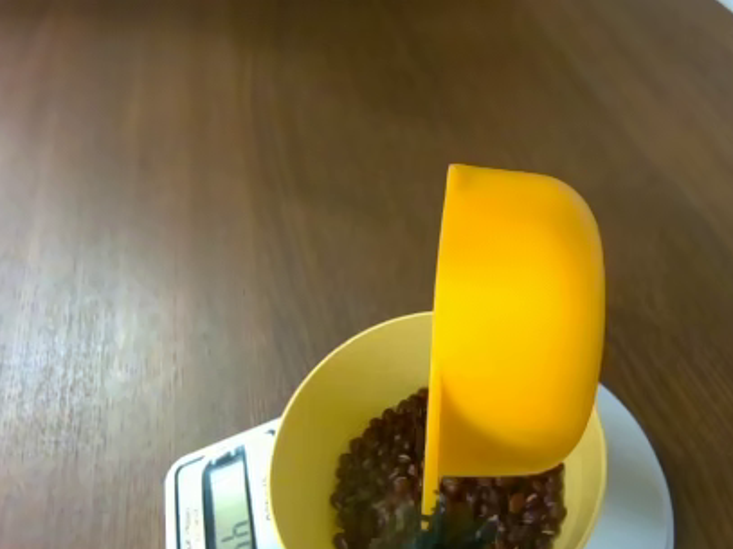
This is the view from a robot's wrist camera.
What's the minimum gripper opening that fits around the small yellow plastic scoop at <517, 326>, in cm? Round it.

It measures about 3 centimeters.

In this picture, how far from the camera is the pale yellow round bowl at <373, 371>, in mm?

About 249 millimeters from the camera.

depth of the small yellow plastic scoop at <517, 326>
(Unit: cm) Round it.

The camera is 9 centimeters from the small yellow plastic scoop at <517, 326>.

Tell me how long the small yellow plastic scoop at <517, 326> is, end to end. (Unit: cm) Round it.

Looks like 5 centimeters.

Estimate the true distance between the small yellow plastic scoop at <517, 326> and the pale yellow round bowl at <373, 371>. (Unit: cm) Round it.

Close to 16 centimeters.

